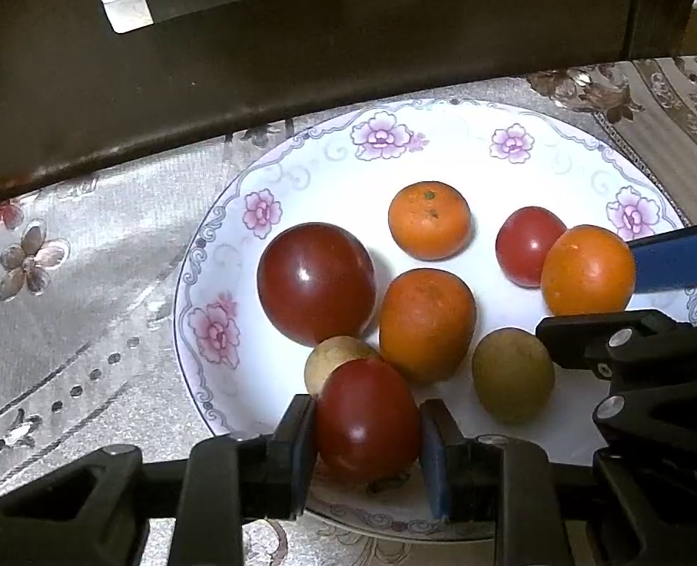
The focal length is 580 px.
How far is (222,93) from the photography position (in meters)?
0.27

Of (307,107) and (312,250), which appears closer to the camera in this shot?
(312,250)

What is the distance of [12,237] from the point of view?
0.26 m

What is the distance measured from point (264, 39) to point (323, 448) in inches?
7.57

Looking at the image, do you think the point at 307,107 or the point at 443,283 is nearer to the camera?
the point at 443,283

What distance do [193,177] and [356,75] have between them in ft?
0.32

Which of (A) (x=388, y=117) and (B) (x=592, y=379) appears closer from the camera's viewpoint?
(B) (x=592, y=379)

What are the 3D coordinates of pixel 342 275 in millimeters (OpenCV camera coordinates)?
(-2, -2, 183)

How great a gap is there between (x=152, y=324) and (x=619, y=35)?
0.961 feet

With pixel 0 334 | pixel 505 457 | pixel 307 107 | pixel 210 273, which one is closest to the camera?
pixel 505 457

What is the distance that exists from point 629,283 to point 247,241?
140 millimetres

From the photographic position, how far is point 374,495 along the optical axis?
0.15 m

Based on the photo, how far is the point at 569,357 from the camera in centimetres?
16.3

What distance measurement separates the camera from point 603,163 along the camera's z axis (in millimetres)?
209

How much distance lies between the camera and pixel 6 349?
0.731ft

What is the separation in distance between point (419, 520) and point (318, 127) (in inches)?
6.45

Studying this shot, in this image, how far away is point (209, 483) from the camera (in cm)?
9.0

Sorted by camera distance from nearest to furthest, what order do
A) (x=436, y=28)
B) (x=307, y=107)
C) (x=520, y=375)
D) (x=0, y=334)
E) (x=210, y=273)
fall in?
(x=520, y=375)
(x=210, y=273)
(x=0, y=334)
(x=436, y=28)
(x=307, y=107)

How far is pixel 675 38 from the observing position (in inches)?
11.33

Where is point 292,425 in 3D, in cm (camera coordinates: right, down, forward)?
(-1.3, 3.3, 13.1)

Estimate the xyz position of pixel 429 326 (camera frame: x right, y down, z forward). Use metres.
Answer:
(0.024, 0.013, 0.170)

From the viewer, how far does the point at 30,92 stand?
0.24 m

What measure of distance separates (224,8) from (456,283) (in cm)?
16.3
